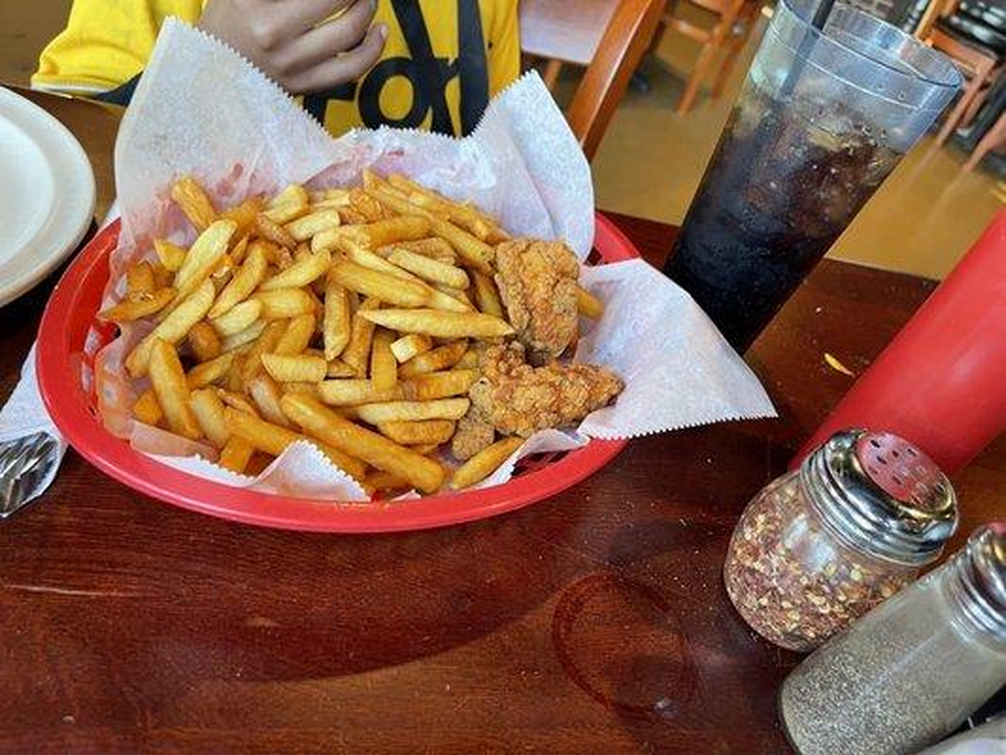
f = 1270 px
depth from camera for the french fry at <363, 442>
About 19.3 inches
Along whichever side is longest, how long is the french fry at <363, 442>?
About 2.7 inches
What distance separates the pile of french fries from the camera?
About 20.8 inches
